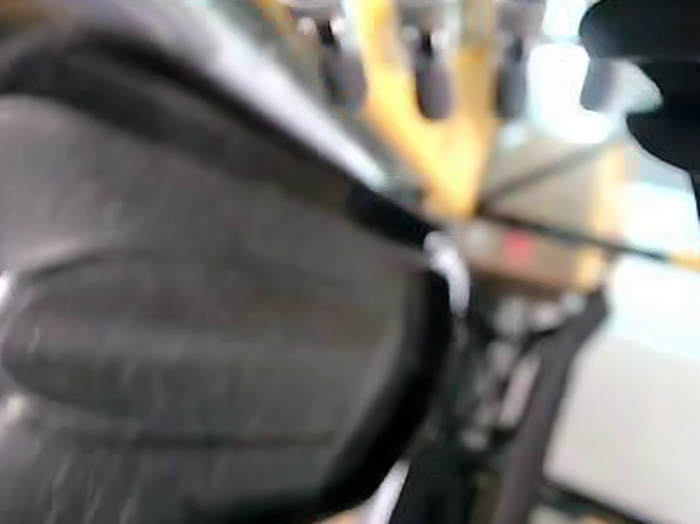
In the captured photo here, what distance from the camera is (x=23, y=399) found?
0.505 ft

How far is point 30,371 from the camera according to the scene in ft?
0.507

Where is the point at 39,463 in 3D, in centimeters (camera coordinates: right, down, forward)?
(-7.8, 5.1, 15.7)

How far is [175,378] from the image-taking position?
182 millimetres

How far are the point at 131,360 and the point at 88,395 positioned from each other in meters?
0.013

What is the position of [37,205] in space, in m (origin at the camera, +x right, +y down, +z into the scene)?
(-0.079, -0.016, 0.153)

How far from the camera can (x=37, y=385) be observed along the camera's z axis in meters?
0.156

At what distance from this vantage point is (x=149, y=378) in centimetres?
17.6

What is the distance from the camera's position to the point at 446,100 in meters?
0.181

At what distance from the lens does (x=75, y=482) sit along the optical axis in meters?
0.168

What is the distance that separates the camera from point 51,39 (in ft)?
0.476

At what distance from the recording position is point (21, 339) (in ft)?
0.501

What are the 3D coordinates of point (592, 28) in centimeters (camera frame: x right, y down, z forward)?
(3.1, -3.0, 6.1)
